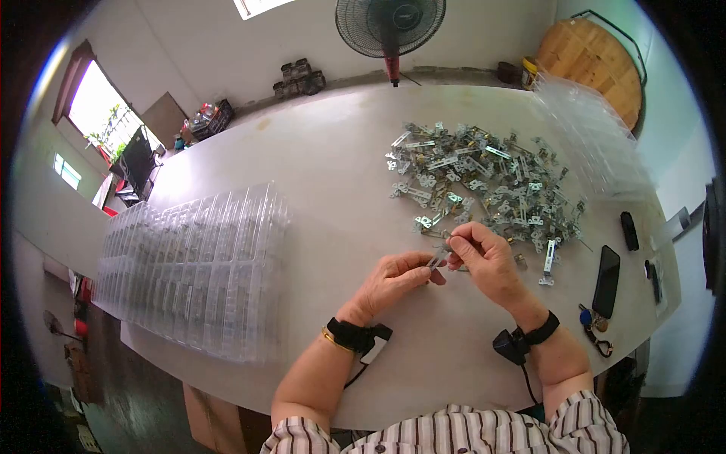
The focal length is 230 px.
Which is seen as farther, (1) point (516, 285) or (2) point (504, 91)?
(2) point (504, 91)

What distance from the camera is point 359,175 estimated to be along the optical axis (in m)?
0.521

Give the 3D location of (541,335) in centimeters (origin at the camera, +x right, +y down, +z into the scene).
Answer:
(25.9, 14.8, 25.0)

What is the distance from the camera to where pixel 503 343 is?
277 millimetres

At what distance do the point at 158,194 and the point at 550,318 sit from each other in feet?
4.260

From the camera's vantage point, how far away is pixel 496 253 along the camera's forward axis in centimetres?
27.3

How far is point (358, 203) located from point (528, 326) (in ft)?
1.315

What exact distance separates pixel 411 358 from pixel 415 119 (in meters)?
0.575

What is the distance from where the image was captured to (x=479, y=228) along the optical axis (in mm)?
293

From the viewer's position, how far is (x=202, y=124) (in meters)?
2.058

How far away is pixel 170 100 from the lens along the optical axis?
2046mm

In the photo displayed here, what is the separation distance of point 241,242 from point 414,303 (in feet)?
1.126

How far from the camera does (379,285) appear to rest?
323 millimetres

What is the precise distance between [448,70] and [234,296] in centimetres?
257.7

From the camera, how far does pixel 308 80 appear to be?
6.506 feet

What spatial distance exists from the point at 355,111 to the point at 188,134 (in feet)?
9.319

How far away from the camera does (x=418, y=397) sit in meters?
0.311

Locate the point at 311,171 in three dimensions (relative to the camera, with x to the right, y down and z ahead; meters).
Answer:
(-0.138, -0.159, 0.552)

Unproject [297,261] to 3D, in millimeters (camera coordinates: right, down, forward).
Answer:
(-146, 53, 474)

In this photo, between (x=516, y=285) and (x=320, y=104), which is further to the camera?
(x=320, y=104)
